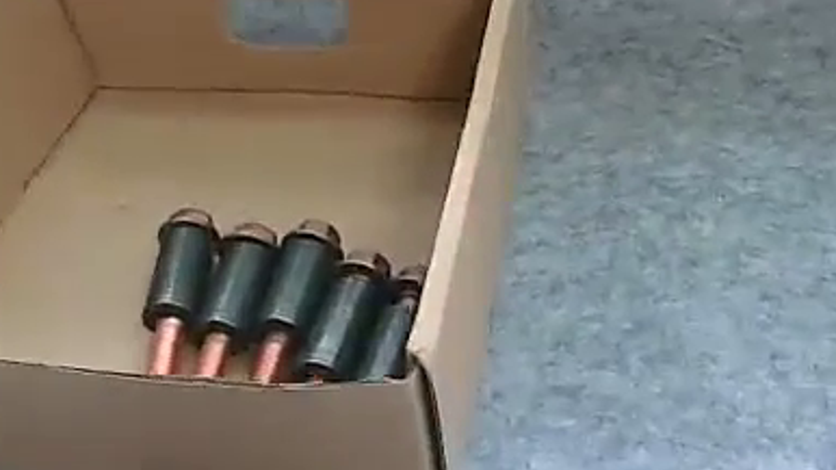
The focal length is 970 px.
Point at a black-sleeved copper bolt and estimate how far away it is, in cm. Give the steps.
Location: (185, 237)
Edge pixels: (150, 287), (201, 297)
Apparent span = sqrt((201 - 150)^2 + (297 - 287)^2) = 52 px
Physical span: about 1.6 cm
Depth = focal length * physical span / apparent span = 970 * 1.6 / 52 = 29.8 cm
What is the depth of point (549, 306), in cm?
31.4
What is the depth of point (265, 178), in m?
0.371
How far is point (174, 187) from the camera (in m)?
0.373
